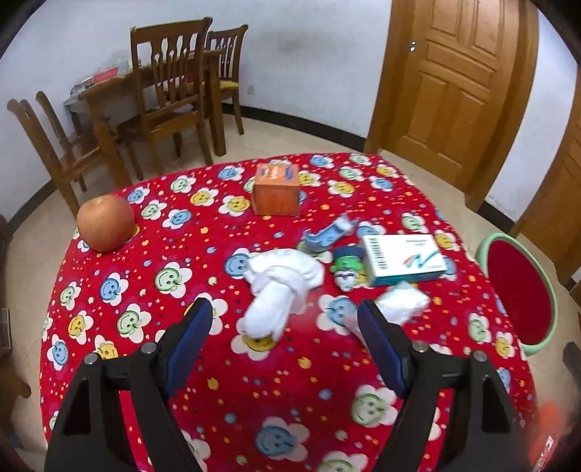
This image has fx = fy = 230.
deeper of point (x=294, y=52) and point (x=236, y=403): Point (x=294, y=52)
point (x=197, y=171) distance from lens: 0.32 metres
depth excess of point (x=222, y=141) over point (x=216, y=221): 1.12 metres
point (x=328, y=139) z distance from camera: 1.67 metres
